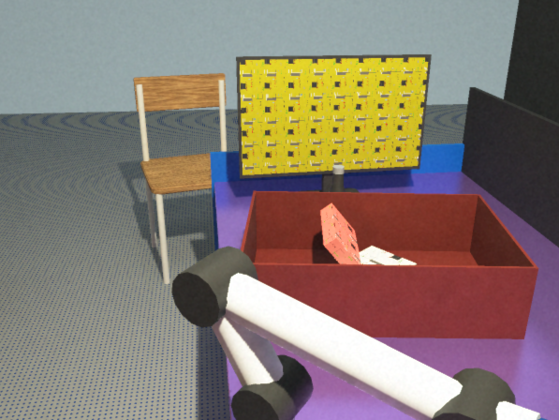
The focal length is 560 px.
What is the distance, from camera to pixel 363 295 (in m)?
1.133

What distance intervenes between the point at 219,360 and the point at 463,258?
99.9 centimetres

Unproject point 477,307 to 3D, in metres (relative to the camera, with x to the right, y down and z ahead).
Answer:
(0.405, 0.199, 1.134)

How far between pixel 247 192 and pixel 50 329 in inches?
39.04

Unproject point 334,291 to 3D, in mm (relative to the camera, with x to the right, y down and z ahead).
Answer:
(112, 164, 1131)

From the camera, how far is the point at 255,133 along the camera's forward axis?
1.727m

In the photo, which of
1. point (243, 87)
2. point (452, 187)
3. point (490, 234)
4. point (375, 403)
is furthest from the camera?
point (452, 187)

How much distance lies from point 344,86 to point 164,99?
117.7 centimetres

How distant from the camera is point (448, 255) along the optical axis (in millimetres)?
1501

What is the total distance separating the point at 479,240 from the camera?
4.713ft

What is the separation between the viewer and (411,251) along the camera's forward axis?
4.993ft

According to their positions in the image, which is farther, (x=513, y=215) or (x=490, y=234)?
(x=513, y=215)

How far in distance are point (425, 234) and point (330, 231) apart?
0.350 metres

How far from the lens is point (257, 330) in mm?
753

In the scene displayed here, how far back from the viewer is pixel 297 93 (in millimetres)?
1699

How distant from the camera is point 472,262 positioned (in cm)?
146.2

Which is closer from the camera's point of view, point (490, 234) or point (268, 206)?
point (490, 234)
